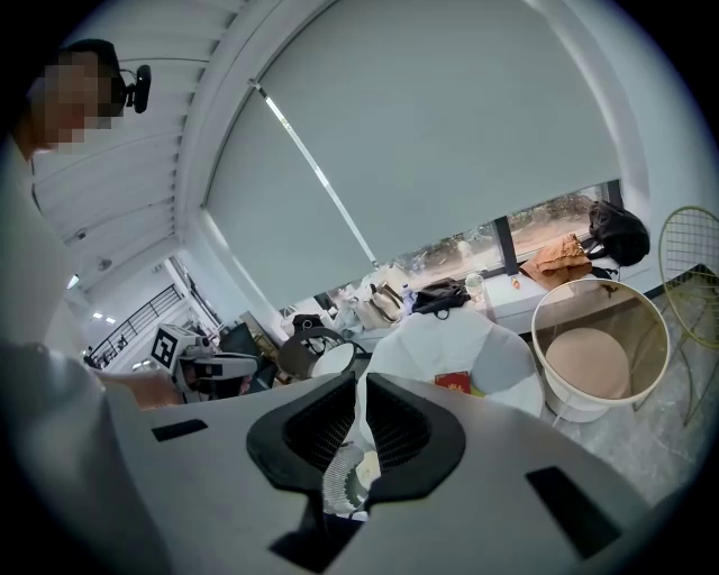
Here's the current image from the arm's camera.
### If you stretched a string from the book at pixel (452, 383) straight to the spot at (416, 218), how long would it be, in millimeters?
908 mm

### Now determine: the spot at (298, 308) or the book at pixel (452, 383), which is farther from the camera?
the spot at (298, 308)

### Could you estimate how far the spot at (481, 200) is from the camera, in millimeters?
717 mm

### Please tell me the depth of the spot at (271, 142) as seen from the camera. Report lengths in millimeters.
924 mm

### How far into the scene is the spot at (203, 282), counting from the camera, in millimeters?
2497 mm

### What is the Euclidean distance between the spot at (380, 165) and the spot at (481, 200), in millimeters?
576 mm

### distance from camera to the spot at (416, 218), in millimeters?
915 mm

